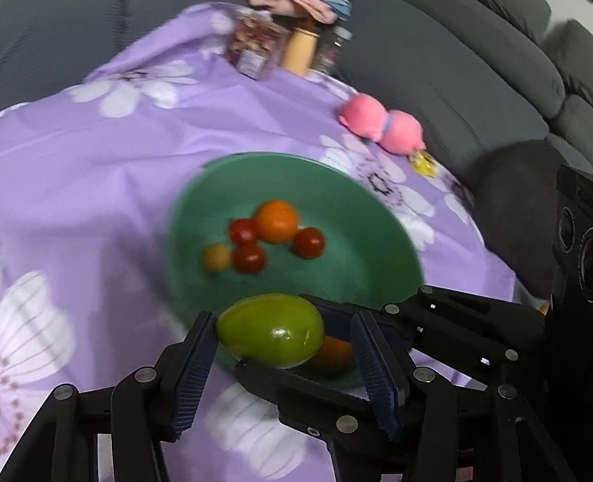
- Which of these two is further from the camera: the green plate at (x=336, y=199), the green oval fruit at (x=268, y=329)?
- The green plate.
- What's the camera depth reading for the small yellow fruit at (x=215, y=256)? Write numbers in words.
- Twenty-four centimetres.
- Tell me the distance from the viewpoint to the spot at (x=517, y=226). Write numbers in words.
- Fifty-two centimetres.
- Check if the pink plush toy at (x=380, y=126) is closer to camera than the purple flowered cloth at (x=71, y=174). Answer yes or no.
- No.
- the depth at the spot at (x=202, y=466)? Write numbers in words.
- Fifteen centimetres.
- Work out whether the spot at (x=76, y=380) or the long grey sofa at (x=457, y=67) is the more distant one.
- The long grey sofa at (x=457, y=67).
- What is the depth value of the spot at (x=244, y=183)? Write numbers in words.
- Twenty-six centimetres.
